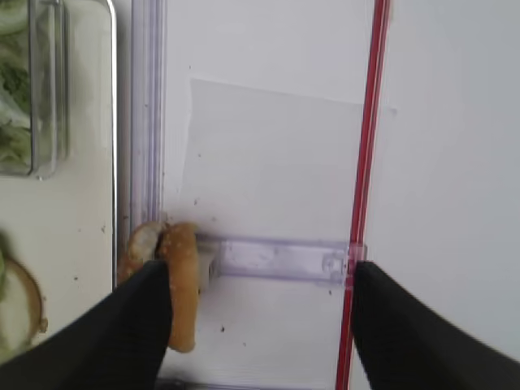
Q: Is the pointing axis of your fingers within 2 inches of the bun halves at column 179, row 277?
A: No
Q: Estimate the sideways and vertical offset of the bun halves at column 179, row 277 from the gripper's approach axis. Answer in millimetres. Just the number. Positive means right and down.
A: [-49, 66]
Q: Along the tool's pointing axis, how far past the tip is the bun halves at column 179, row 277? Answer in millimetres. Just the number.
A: 102
